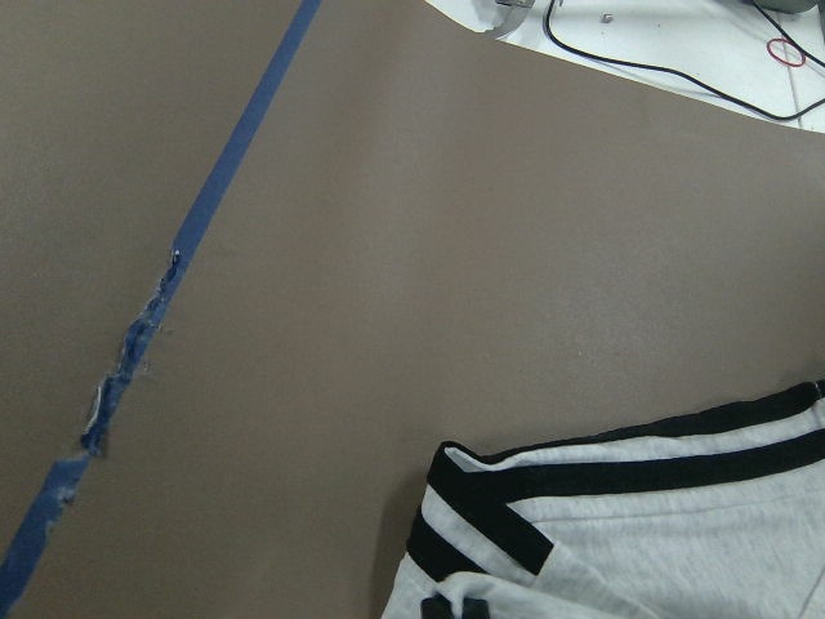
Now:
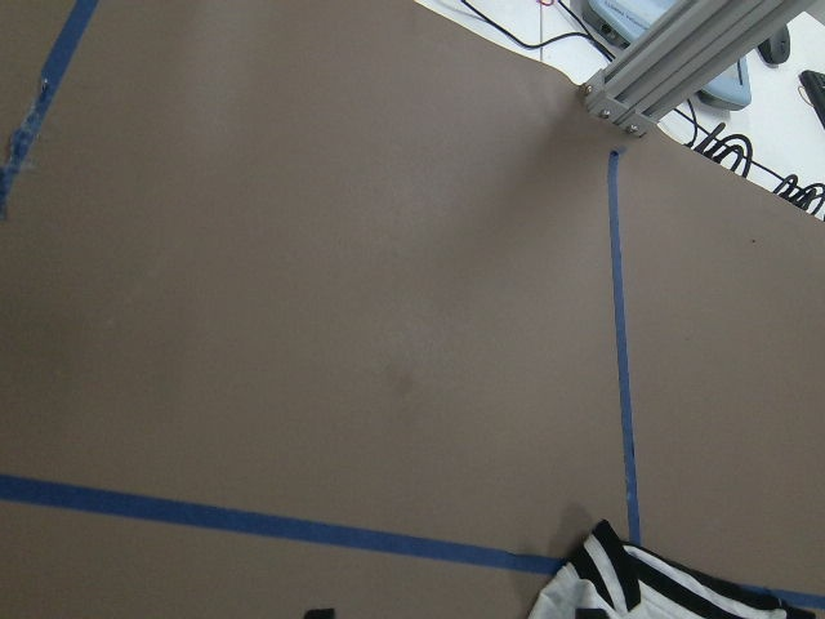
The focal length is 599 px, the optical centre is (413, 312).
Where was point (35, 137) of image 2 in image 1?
[156, 329]
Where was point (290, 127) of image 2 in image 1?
[490, 274]
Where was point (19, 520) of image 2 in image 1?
out of view
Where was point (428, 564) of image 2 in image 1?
out of view
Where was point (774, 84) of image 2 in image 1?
out of view
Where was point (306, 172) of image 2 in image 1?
[515, 338]
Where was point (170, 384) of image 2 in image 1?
out of view
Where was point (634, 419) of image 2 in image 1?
out of view
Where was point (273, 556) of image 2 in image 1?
out of view
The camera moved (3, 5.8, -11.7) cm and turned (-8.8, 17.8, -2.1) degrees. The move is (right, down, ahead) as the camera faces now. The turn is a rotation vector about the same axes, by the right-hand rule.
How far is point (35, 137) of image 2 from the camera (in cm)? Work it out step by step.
Same point in image 1: (156, 329)
Lens distortion: small
Without the rotation = (156, 329) rotated by (8.8, -17.8, 2.1) degrees = (-111, 214)
Shift in x = -111 - 35 = -146 px
Pixels from centre = -111 - 413 = -524 px
Depth = (focal length · move right - pixels from centre · move ahead) / shift = (599 · 3 - (-524) · (-11.7)) / (-146) = (1797 - 6130.8) / (-146) = -4333.8 / (-146) = 29.7 cm
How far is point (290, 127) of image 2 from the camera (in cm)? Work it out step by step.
Same point in image 1: (490, 274)
Lens distortion: small
Without the rotation = (490, 274) rotated by (8.8, -17.8, 2.1) degrees = (305, 178)
Shift in y = 178 - 127 = 51 px
Pixels from centre = 178 - 312 = -134 px
Depth = (focal length · move down - pixels from centre · move ahead) / shift = (599 · 5.8 - (-134) · (-11.7)) / 51 = (3474.2 - 1567.8) / 51 = 1906.4 / 51 = 37.4 cm
